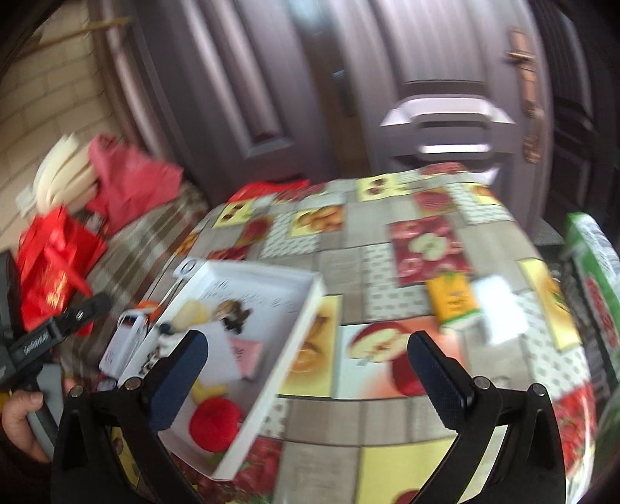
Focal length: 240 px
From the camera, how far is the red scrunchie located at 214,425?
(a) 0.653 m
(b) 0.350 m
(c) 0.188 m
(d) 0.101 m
c
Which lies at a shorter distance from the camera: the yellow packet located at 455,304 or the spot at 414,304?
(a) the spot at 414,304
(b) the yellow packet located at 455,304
b
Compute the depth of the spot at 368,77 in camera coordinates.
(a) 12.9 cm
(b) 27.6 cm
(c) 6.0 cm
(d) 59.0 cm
d
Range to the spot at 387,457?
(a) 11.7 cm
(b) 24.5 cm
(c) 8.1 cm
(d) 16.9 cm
d
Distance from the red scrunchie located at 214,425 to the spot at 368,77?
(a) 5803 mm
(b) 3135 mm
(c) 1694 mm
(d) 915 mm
d
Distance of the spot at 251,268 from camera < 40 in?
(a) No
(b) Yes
b
